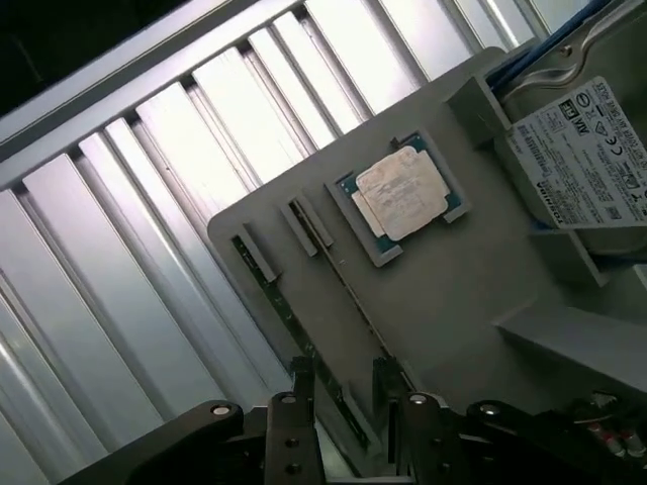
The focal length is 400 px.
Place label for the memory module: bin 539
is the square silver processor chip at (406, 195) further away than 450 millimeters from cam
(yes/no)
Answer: No.
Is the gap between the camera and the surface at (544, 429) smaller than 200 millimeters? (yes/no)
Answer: Yes.
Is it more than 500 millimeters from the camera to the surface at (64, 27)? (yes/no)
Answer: Yes.
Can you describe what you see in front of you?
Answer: A grey holder carrying a processor chip, two thin circuit boards and a labelled drive sits over a ridged metal surface, with black gripper fingers at the bottom edge.
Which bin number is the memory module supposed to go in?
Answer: Bin 539
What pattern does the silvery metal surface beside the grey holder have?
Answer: Parallel ridges and grooves
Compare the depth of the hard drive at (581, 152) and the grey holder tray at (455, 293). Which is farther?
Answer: It would be the grey holder tray.
